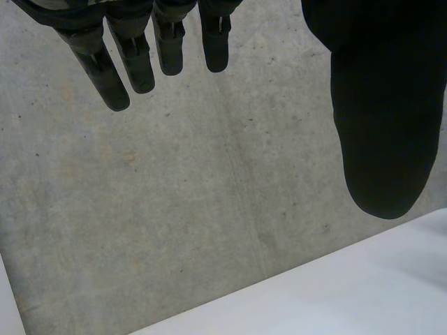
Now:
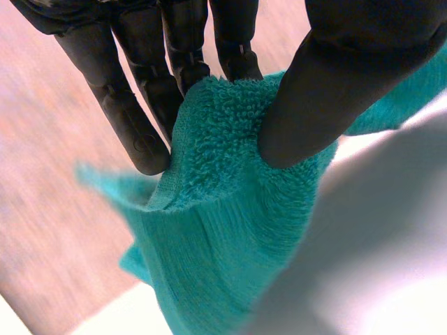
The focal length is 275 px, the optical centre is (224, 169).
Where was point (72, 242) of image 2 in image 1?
[89, 280]
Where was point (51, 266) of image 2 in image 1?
[65, 297]
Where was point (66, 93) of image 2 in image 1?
[123, 157]
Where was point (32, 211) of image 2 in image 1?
[65, 246]
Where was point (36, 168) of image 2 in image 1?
[80, 212]
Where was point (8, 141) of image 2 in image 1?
[65, 184]
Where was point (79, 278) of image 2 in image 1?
[85, 312]
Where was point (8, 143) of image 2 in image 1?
[65, 186]
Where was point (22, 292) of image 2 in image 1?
[35, 313]
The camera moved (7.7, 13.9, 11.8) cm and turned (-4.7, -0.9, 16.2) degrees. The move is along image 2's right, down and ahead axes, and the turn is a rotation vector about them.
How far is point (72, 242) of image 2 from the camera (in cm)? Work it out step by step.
In image 1: (89, 280)
Lens distortion: small
Without the rotation = (89, 280) rotated by (4.7, 0.9, -16.2) degrees = (130, 285)
Parallax in x = 130 - 72 = 58 px
Pixels from centre = 130 - 224 = -94 px
Depth = (focal length * move right - pixels from centre * move ahead) / parallax = (275 * 7.7 - (-94) * 11.8) / 58 = (2117.5 - (-1109.2)) / 58 = 3226.7 / 58 = 55.6 cm
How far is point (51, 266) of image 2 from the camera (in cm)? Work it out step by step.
In image 1: (65, 297)
Lens distortion: small
Without the rotation = (65, 297) rotated by (4.7, 0.9, -16.2) degrees = (114, 306)
Parallax in x = 114 - 51 = 63 px
Pixels from centre = 114 - 224 = -110 px
Depth = (focal length * move right - pixels from centre * move ahead) / parallax = (275 * 7.7 - (-110) * 11.8) / 63 = (2117.5 - (-1298)) / 63 = 3415.5 / 63 = 54.2 cm
